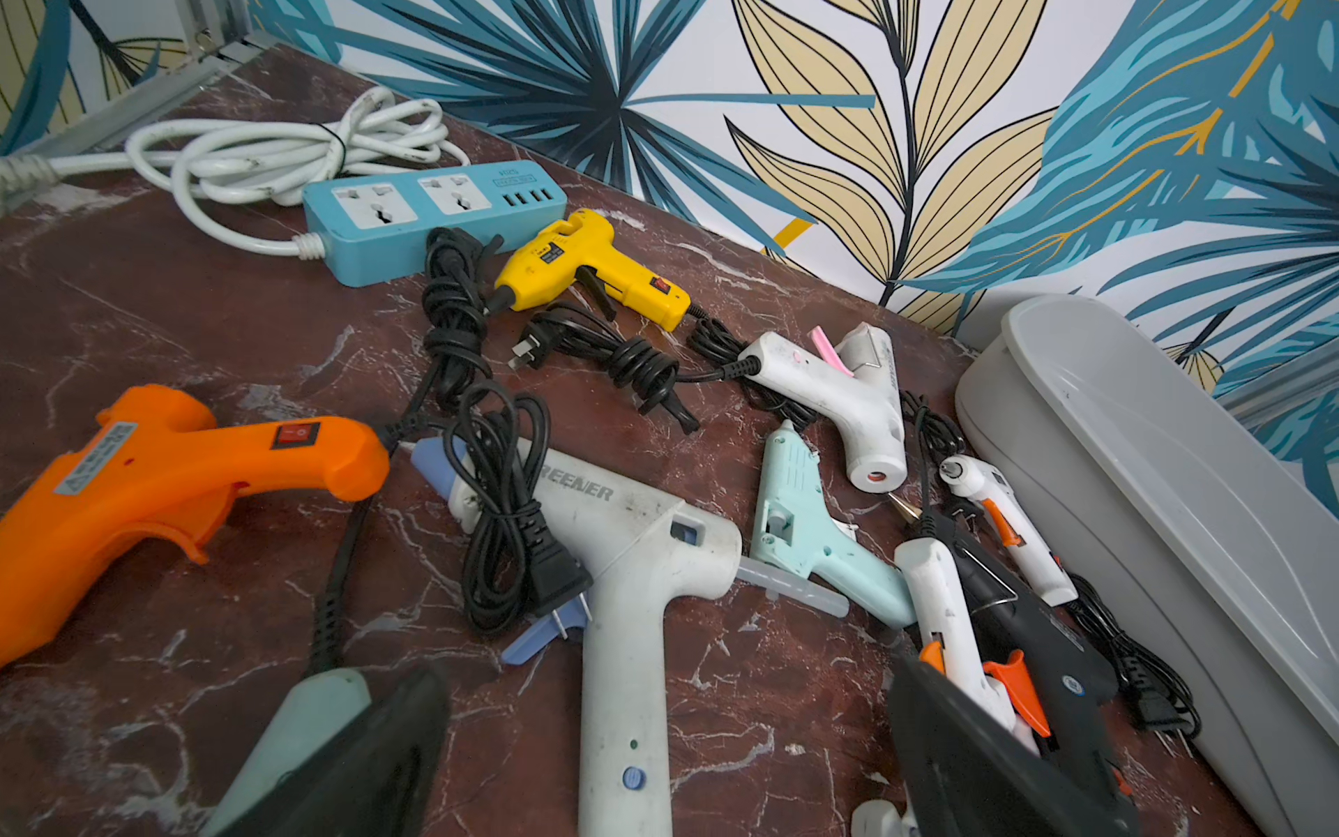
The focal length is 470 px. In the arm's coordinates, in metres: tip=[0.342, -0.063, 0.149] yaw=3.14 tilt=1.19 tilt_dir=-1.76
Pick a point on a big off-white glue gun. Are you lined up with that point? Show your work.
Big off-white glue gun: pixel (657, 550)
Spot straight below the gripper: (529, 750)
Gap right in the picture ≈ 0.038 m
Gap up in the picture ≈ 0.071 m
Picture right, in the arm's axes = (cos(yaw), sin(yaw)) = (cos(3.14), sin(3.14)) = (-1.000, 0.002)
Picture up, in the arm's axes = (-sin(yaw), cos(yaw)) = (-0.002, -1.000)
Move = gap right · picture right + gap up · picture up = 0.038 · (-1.000, 0.002) + 0.071 · (-0.002, -1.000) = (-0.038, -0.071) m
New position = tip + move = (0.342, -0.063) + (-0.038, -0.071) = (0.304, -0.134) m
Distance to move = √((-0.038)² + (-0.071)²) = 0.081 m
Lined up (within 0.02 m)? 0.081 ≥ 0.02, so no
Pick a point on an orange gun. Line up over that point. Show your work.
Orange gun: pixel (155, 480)
Spot straight below the gripper: (529, 750)
Gap right in the picture ≈ -0.149 m
Gap up in the picture ≈ 0.068 m
Picture right, in the arm's axes = (cos(yaw), sin(yaw)) = (cos(3.14), sin(3.14)) = (-1.000, 0.002)
Picture up, in the arm's axes = (-sin(yaw), cos(yaw)) = (-0.002, -1.000)
Move = gap right · picture right + gap up · picture up = -0.149 · (-1.000, 0.002) + 0.068 · (-0.002, -1.000) = (0.149, -0.068) m
New position = tip + move = (0.342, -0.063) + (0.149, -0.068) = (0.491, -0.131) m
Distance to move = √(0.149² + (-0.068)²) = 0.164 m
Lined up before moving (within 0.02 m)? 0.164 ≥ 0.02, so no
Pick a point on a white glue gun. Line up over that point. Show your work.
White glue gun: pixel (973, 478)
Spot straight below the gripper: (529, 750)
Gap right in the picture ≈ 0.293 m
Gap up in the picture ≈ 0.165 m
Picture right, in the arm's axes = (cos(yaw), sin(yaw)) = (cos(3.14), sin(3.14)) = (-1.000, 0.002)
Picture up, in the arm's axes = (-sin(yaw), cos(yaw)) = (-0.002, -1.000)
Move = gap right · picture right + gap up · picture up = 0.293 · (-1.000, 0.002) + 0.165 · (-0.002, -1.000) = (-0.293, -0.164) m
New position = tip + move = (0.342, -0.063) + (-0.293, -0.164) = (0.049, -0.227) m
Distance to move = √((-0.293)² + (-0.164)²) = 0.336 m
Lined up before moving (within 0.02 m)? 0.336 ≥ 0.02, so no
